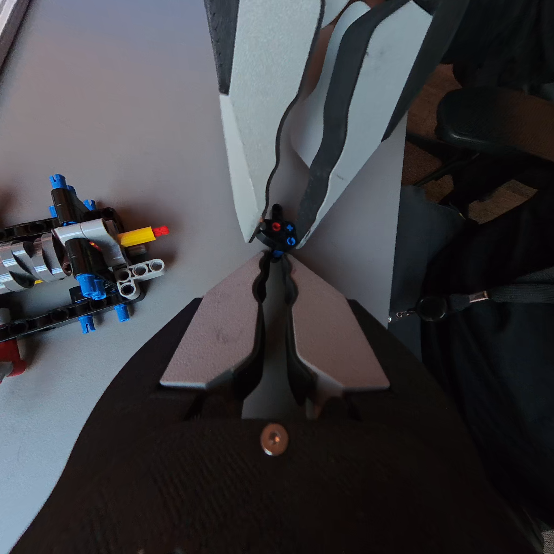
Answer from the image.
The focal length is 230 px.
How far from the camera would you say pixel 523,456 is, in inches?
Approx. 7.9 inches.
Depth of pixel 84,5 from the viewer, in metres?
Approx. 0.168 metres.
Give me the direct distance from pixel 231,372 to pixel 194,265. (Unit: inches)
Approx. 3.6 inches.
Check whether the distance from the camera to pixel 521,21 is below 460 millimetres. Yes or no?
Yes.
